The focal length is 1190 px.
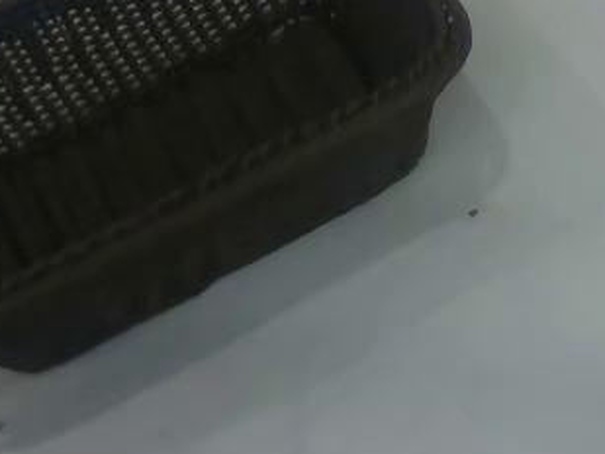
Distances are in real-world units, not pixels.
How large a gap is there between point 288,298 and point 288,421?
0.07 metres

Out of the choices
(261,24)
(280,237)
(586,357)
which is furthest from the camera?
(261,24)

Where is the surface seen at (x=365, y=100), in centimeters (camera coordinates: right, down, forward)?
(2.6, -5.3, 49.8)

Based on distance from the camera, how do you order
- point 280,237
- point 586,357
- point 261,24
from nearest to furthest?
point 586,357
point 280,237
point 261,24

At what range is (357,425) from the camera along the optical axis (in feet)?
1.74

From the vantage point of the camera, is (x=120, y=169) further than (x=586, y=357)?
Yes

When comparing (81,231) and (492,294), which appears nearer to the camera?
(492,294)

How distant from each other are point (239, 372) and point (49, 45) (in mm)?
191

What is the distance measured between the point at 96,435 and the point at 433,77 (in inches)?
9.07

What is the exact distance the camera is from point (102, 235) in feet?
1.59

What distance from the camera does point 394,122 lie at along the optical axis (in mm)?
521

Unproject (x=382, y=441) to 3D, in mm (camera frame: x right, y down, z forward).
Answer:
(35, 93, 522)

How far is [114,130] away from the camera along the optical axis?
650 millimetres

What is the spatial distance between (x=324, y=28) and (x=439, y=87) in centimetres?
16.0

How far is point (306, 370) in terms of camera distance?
55.4 centimetres

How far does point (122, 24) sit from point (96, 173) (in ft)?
0.27

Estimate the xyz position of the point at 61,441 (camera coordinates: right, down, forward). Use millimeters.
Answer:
(-112, 100, 573)

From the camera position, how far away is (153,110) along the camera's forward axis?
65.0 cm

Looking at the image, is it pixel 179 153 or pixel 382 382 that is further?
pixel 179 153

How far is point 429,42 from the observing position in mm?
514

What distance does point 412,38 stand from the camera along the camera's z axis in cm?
53.8

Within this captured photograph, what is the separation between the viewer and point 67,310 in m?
0.52

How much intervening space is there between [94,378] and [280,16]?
0.721 feet
